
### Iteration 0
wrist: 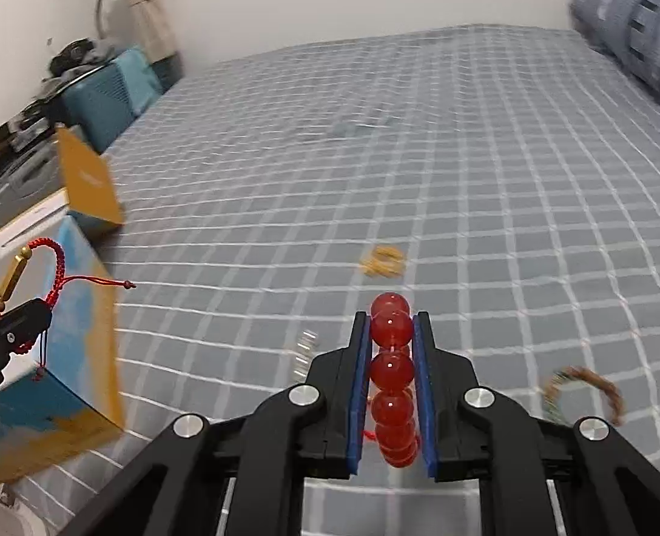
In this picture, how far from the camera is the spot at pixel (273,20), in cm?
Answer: About 106.3 cm
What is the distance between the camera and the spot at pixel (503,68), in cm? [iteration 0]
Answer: About 73.2 cm
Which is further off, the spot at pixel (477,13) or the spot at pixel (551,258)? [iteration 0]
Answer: The spot at pixel (477,13)

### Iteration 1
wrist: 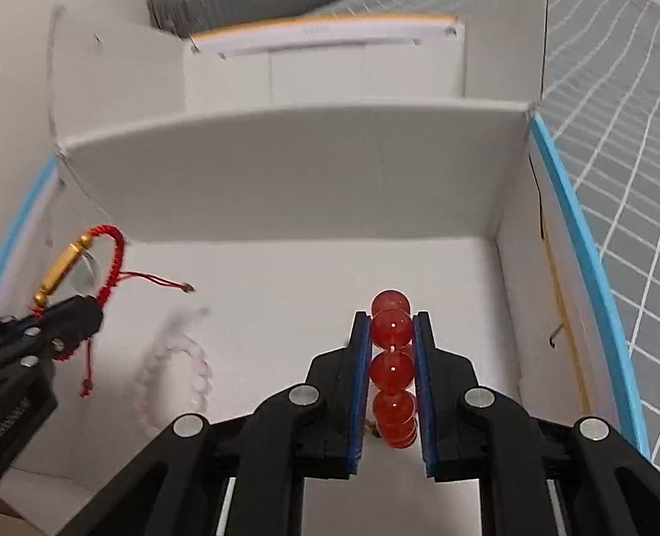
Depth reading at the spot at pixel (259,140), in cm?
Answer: About 21.3 cm
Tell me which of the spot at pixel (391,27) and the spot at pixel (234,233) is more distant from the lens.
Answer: The spot at pixel (391,27)
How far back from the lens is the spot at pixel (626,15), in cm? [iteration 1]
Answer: About 51.1 cm
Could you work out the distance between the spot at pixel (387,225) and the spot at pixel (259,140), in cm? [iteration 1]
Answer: About 11.0 cm
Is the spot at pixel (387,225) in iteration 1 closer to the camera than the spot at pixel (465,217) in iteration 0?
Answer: Yes
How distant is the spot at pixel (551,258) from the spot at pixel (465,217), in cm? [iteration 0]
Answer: About 11.2 cm
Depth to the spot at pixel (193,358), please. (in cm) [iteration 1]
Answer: About 24.7 cm
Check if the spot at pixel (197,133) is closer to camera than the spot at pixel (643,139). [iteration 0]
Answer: No
